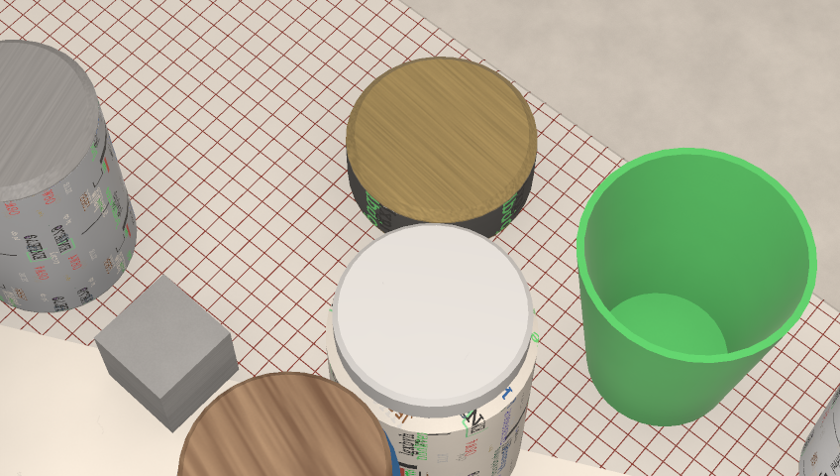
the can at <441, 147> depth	721 millimeters.
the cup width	112 millimeters.
